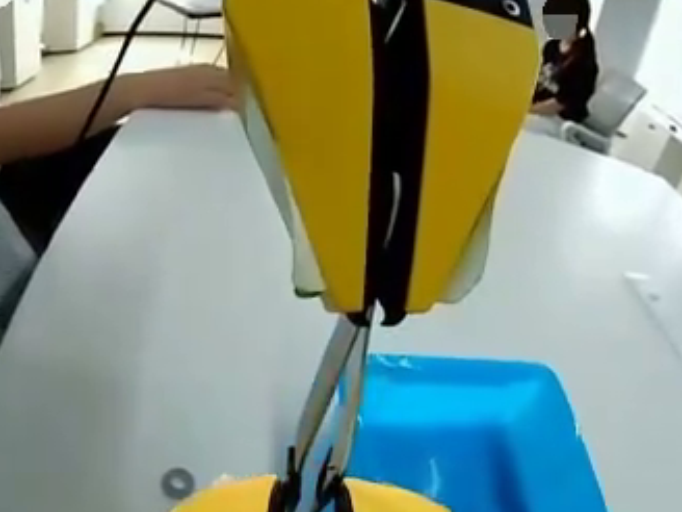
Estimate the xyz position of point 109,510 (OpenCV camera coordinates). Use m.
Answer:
(-0.104, 0.114, 0.155)

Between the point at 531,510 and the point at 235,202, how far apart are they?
319mm

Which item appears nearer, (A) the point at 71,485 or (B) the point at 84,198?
(A) the point at 71,485

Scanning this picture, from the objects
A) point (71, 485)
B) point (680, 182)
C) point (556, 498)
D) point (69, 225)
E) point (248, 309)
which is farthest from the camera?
point (680, 182)

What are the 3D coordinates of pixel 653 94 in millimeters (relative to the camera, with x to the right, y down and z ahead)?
(3103, -1634, 3341)

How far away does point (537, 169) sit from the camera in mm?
630

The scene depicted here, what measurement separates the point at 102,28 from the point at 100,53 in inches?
23.92

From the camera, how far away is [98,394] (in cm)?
20.1

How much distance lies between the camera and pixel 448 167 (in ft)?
0.20

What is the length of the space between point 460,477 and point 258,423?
112mm

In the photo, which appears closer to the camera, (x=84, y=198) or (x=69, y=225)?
(x=69, y=225)

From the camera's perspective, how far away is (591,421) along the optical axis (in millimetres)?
258

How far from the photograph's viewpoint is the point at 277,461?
0.20 meters

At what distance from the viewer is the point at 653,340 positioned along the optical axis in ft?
1.16

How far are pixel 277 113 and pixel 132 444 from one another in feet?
0.64

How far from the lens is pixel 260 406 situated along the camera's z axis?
0.22 m

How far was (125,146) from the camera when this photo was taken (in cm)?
41.7

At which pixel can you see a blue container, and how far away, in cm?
(477, 461), 21.7 cm
